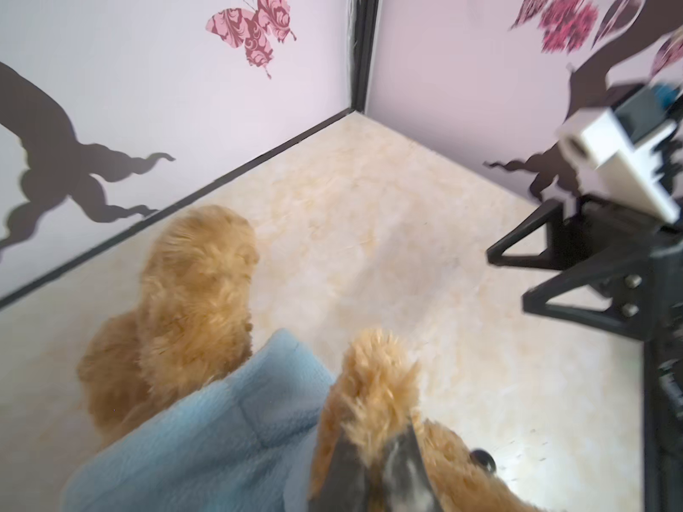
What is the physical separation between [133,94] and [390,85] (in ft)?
1.79

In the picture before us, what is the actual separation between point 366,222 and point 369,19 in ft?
1.56

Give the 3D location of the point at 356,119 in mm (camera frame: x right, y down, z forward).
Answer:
(43, -328, 717)

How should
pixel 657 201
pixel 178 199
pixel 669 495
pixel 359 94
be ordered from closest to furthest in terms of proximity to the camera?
pixel 657 201 → pixel 669 495 → pixel 178 199 → pixel 359 94

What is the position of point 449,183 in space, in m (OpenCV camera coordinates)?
(0.237, -0.147, 0.591)

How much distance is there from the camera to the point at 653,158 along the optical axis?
0.541 ft

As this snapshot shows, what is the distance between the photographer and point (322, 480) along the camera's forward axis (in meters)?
0.07

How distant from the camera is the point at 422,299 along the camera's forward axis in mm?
421

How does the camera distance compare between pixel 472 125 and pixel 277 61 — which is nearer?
pixel 277 61

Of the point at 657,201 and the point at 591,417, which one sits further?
the point at 591,417

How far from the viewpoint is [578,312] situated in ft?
0.61

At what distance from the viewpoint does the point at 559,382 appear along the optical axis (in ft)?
1.18

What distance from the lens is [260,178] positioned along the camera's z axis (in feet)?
1.82

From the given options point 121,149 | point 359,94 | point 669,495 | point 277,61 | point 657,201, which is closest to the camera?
point 657,201

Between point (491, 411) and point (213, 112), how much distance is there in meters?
0.60

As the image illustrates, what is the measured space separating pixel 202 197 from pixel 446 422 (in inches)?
19.22

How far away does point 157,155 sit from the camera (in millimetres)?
477

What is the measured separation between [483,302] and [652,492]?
0.846ft

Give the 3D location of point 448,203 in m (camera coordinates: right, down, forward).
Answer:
(0.220, -0.100, 0.554)

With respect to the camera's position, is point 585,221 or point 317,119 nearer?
point 585,221

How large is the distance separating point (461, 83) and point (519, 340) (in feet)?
1.71

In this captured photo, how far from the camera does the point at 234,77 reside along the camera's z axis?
512 mm

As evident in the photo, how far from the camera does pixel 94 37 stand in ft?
1.19
